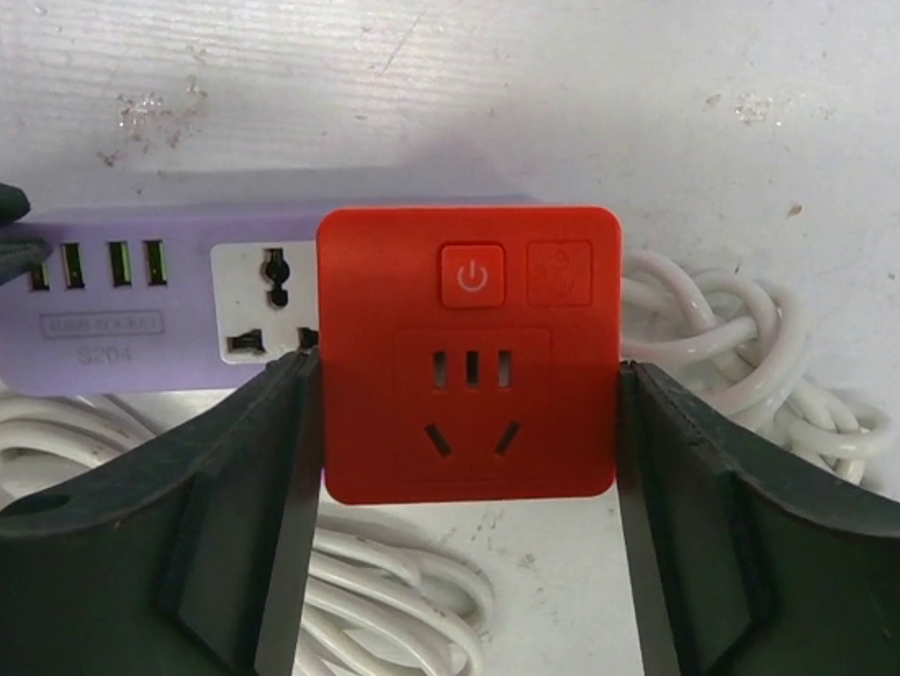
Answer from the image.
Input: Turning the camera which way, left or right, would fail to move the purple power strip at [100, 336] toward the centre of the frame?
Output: right
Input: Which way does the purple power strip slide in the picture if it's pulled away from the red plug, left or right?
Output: left
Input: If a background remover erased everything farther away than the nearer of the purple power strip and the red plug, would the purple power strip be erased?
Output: yes
